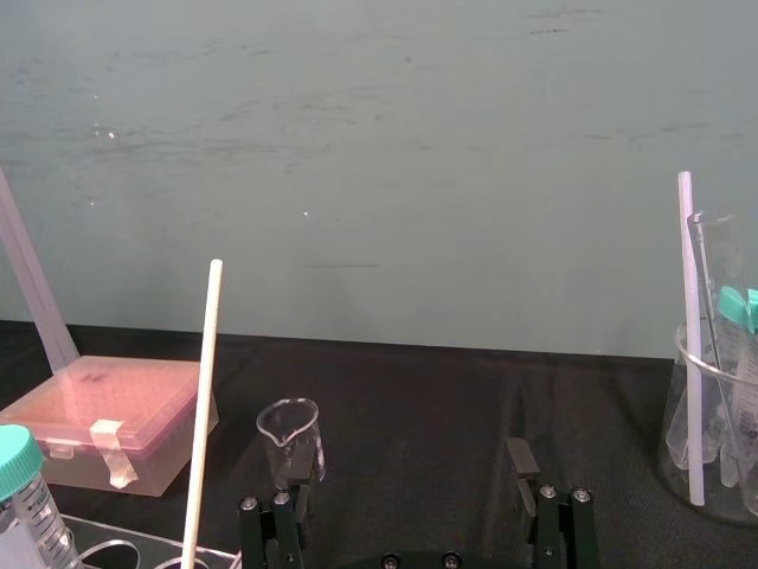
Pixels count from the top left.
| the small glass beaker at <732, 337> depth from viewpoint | 24.9 cm |
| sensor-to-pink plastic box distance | 29.2 cm |
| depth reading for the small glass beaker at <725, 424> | 25.7 cm |
